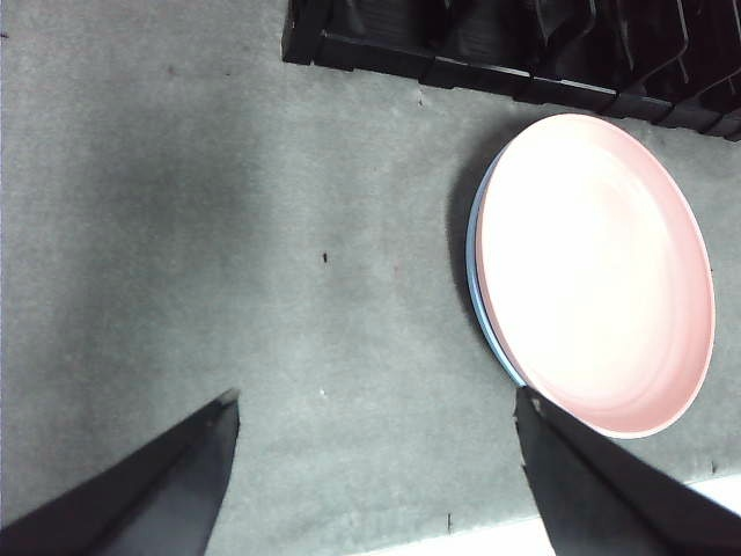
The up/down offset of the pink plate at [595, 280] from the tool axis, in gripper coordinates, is 5.5 centimeters down.
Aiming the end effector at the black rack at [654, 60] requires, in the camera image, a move up.
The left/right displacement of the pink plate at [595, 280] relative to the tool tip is 14.4 centimeters right.
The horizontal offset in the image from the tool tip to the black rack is 18.1 centimeters right.
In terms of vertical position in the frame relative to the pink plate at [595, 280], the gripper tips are further down.
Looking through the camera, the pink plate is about 35.5 centimeters away.
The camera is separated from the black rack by 35.0 centimeters.
